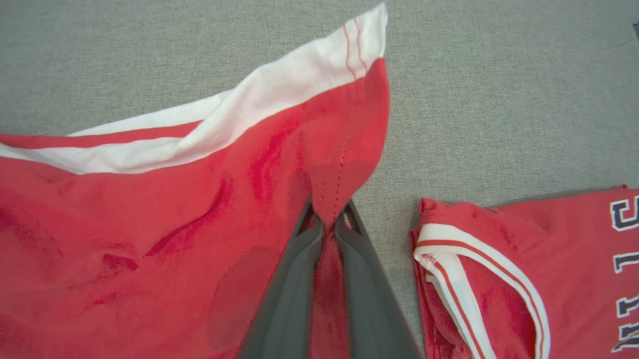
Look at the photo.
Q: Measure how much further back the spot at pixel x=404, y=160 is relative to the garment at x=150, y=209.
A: by 3.3 centimetres
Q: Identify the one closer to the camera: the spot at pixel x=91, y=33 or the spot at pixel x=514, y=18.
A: The spot at pixel x=91, y=33 is nearer the lens.
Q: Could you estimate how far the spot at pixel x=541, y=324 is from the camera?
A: 14.8 centimetres from the camera.
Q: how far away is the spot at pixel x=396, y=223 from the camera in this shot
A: The depth is 17.5 centimetres.
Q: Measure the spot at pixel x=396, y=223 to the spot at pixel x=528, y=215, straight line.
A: I'd say 9.0 centimetres.
